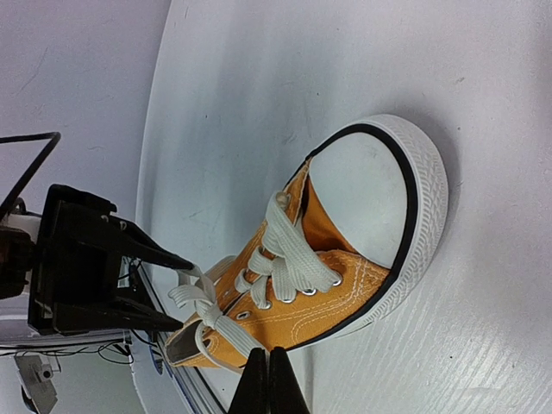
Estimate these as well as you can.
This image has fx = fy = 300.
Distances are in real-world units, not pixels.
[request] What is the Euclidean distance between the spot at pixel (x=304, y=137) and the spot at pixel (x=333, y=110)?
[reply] Around 31 mm.
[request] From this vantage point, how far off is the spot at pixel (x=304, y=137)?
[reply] Around 204 mm.
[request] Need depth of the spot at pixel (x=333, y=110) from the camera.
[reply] Around 181 mm.
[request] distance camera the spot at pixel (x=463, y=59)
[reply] Around 111 mm.
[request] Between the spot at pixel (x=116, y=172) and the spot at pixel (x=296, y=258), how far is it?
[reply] Around 613 mm.
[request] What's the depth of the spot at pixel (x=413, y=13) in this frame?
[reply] Around 129 mm.
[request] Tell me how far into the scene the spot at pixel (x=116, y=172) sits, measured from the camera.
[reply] Around 617 mm.
